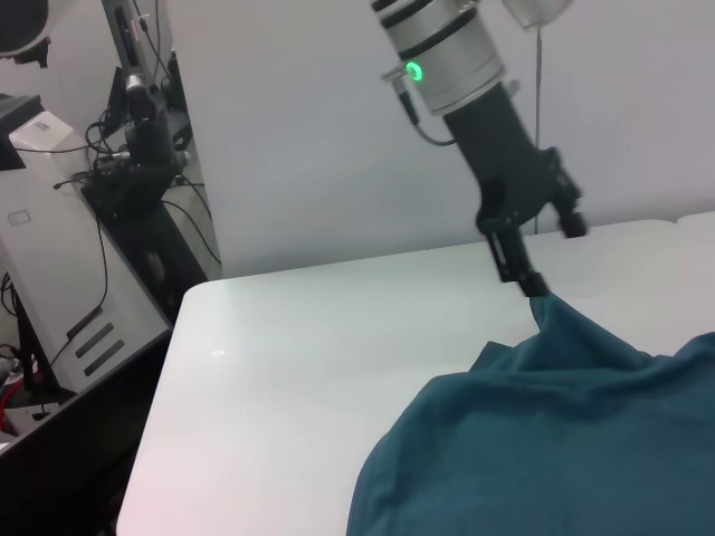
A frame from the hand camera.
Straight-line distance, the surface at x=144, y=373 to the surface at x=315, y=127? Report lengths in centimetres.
32.4 centimetres

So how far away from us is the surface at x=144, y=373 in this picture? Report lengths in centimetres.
72.4 centimetres

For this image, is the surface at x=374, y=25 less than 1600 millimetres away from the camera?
yes

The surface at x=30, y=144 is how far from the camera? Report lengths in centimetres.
163.5 centimetres

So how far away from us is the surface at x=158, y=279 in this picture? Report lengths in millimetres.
1787 millimetres

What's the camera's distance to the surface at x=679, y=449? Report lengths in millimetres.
463 millimetres

